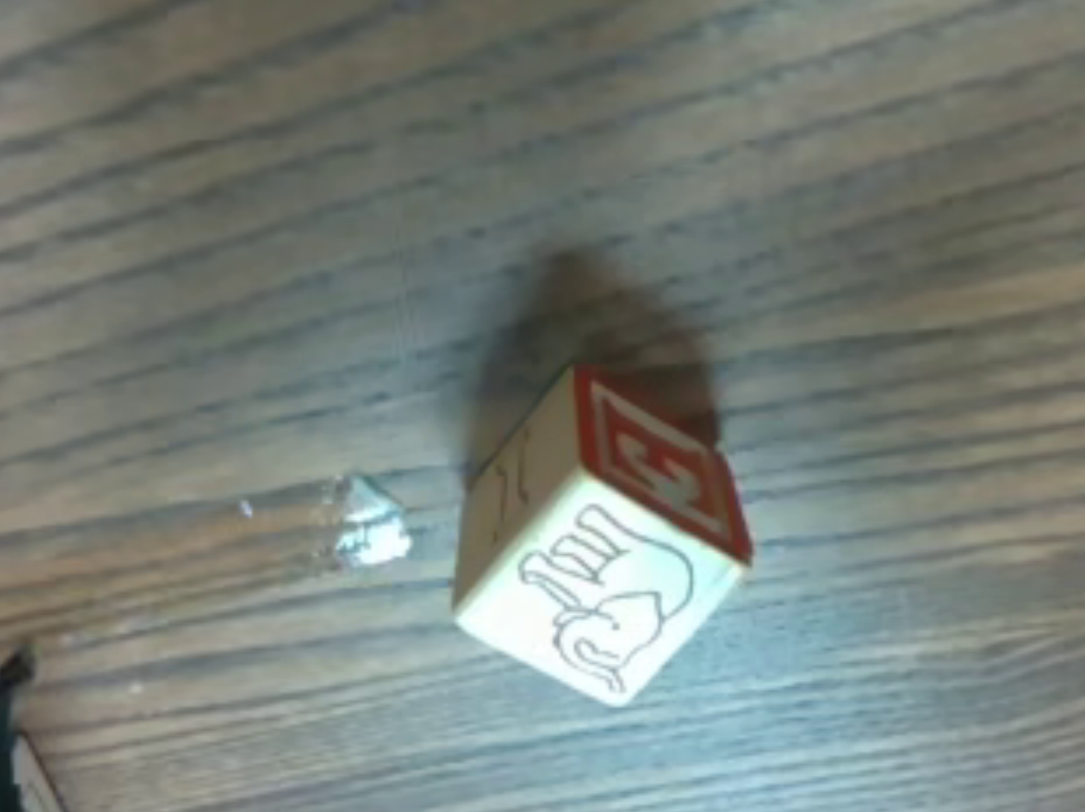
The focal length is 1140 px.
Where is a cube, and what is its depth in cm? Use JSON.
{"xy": [603, 533], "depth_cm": 14.8}
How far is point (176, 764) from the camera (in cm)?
20.2
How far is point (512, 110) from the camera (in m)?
0.153
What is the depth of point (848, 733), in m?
0.209
